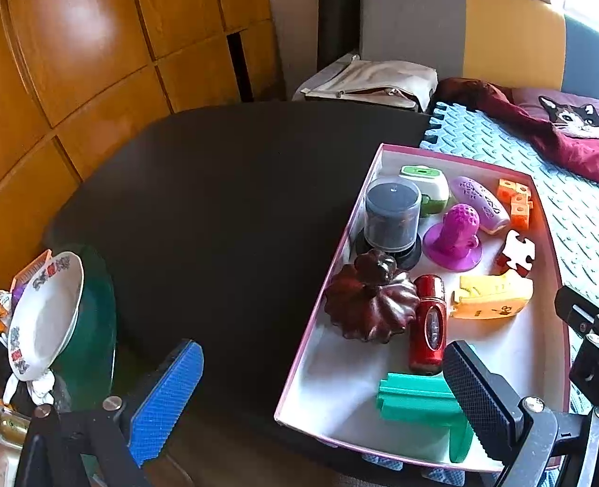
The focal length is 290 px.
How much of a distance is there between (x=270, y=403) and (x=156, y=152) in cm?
55.6

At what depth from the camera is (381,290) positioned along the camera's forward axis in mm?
178

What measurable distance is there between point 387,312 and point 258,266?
6.14 inches

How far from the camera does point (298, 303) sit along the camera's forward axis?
0.25 m

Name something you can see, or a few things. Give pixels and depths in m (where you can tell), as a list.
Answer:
- dark table (231, 192): 0.385 m
- green spool (418, 403): 0.129 m
- white bowl (43, 309)

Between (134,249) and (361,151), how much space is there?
34.6cm

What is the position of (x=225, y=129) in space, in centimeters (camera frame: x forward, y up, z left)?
(54.0, 23.1, 15.2)

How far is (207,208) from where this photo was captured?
1.225 ft

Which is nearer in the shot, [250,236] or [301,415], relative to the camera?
[301,415]

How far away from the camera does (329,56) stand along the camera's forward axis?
3.224ft

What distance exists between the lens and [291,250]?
295 millimetres

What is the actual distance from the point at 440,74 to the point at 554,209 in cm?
78.7

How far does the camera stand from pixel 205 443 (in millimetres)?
184

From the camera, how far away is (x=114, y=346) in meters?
0.26

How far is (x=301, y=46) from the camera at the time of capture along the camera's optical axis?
1.19m

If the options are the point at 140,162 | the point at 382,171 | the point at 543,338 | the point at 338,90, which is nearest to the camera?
the point at 543,338

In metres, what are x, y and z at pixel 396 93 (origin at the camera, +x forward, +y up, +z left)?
(0.532, 0.325, -0.200)

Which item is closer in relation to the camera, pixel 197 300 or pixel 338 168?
pixel 197 300
